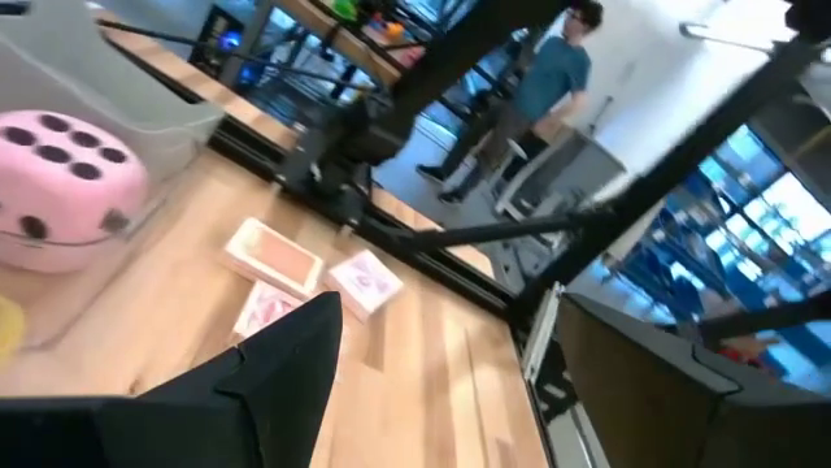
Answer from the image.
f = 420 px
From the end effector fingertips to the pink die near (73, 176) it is 27.5 cm.
